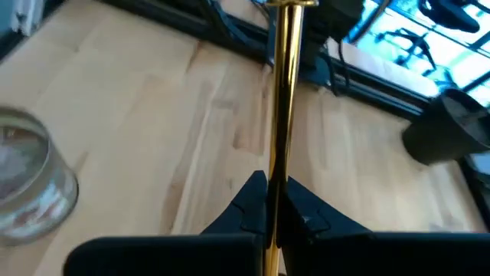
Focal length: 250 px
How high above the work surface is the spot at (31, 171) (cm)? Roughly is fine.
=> 8
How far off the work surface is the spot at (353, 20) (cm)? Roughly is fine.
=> 13
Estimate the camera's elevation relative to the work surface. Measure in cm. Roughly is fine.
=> 27
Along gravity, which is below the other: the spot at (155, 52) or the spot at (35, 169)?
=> spot at (155, 52)
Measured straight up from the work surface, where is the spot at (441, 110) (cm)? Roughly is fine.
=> 9
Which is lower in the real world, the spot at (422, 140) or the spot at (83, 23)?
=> spot at (83, 23)
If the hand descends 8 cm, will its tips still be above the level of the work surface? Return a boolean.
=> True
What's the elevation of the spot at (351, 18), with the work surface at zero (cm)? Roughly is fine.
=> 13
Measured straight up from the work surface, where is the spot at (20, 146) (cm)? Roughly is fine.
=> 7
